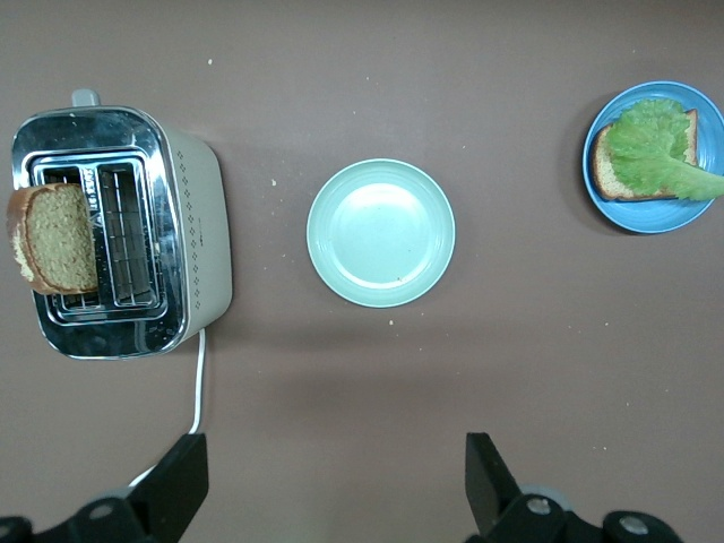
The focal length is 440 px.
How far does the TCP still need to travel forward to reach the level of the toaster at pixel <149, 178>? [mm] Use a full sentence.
Projected onto the approach axis, the distance from the fingertips to the toaster at pixel <149, 178> comes to 266 mm.
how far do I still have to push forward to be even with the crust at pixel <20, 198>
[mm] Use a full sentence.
Along where the gripper points, the separation between its tips and the crust at pixel <20, 198> is 226 mm.
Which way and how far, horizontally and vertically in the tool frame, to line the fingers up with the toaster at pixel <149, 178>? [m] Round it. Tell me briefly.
You'd move 0.20 m left and 0.13 m up.
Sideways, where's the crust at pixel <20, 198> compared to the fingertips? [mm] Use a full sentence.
The side offset from the fingertips to the crust at pixel <20, 198> works out to 292 mm left.
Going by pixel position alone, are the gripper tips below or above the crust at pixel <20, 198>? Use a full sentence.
In the photo, the gripper tips are below the crust at pixel <20, 198>.
